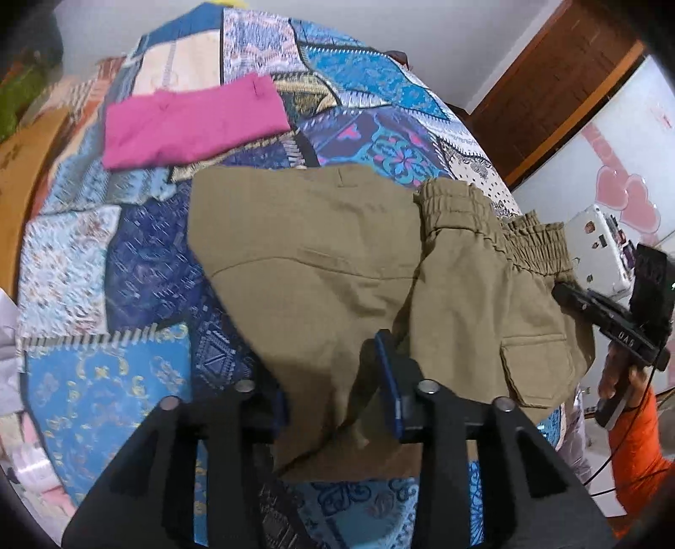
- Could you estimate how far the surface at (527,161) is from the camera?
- 104.0 centimetres
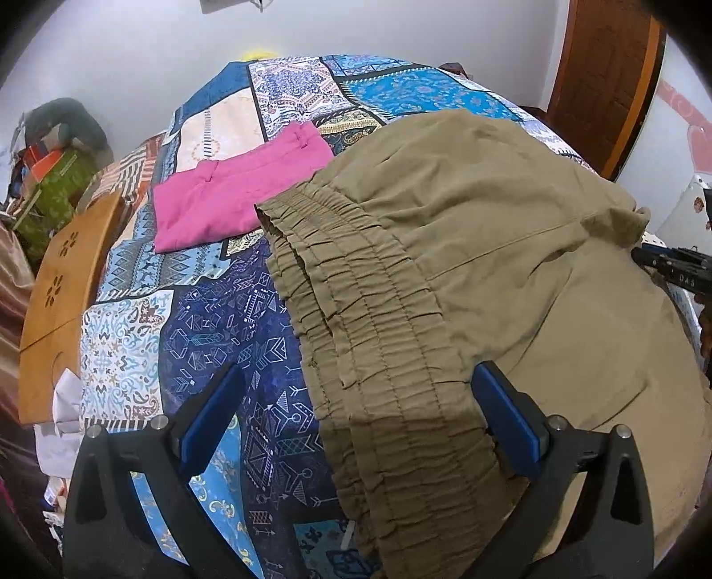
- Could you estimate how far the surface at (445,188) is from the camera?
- 15.2 centimetres
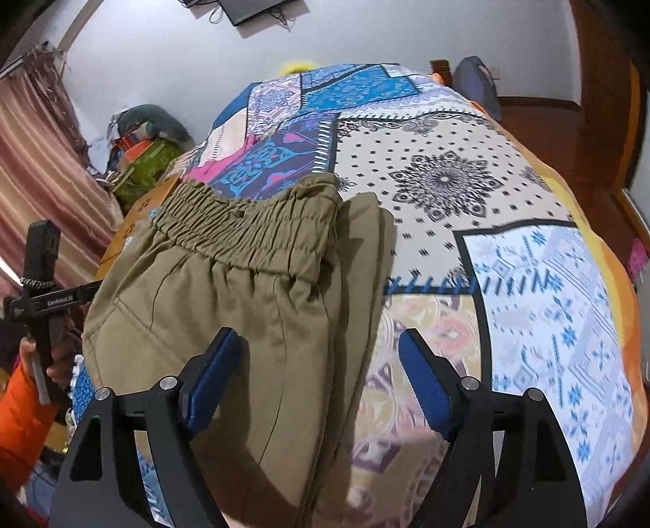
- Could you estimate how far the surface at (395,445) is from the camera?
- 9.1 centimetres
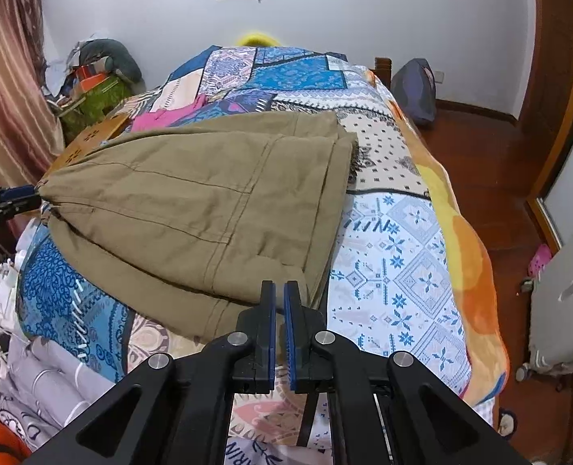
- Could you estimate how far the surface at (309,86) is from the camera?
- 48.6 centimetres
